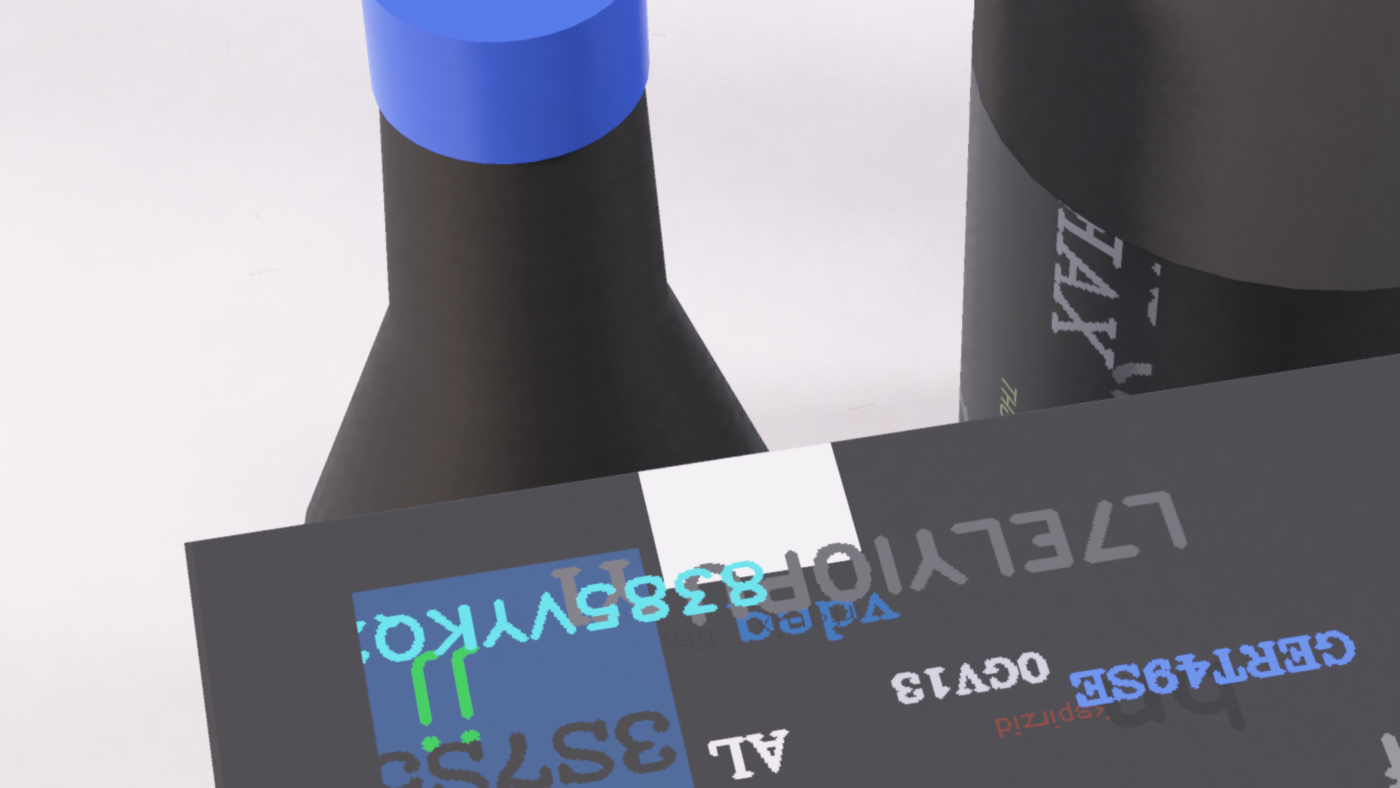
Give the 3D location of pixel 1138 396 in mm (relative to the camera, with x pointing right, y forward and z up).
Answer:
(43, 381, 0)

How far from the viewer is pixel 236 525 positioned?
25.96 inches

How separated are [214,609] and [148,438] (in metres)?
0.31

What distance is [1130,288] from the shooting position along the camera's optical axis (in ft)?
1.59

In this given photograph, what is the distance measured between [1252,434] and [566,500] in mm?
67

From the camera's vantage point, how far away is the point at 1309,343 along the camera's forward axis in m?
0.48

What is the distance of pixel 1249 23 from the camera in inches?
17.57

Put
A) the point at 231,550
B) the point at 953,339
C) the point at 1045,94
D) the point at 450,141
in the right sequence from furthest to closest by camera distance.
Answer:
the point at 953,339, the point at 1045,94, the point at 450,141, the point at 231,550

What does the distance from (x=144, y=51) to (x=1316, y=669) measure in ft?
1.40

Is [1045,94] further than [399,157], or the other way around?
[1045,94]

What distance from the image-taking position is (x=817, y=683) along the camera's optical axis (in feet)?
1.17

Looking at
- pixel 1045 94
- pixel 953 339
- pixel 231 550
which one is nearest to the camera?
pixel 231 550

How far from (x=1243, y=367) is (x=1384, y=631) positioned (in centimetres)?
12.9

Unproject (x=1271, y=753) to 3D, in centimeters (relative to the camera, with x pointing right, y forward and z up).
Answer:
(5.1, 35.1, -3.2)

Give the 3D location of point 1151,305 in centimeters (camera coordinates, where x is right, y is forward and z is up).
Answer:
(5.6, 48.5, 1.1)

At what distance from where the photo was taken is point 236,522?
660 mm

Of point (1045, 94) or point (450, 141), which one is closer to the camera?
point (450, 141)

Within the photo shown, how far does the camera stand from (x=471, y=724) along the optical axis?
13.99 inches

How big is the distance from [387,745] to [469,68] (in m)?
0.08

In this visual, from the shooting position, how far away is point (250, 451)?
67.1 centimetres

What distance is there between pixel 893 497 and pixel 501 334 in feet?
0.22

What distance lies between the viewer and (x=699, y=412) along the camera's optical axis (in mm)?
448

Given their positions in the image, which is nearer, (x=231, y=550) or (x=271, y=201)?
(x=231, y=550)
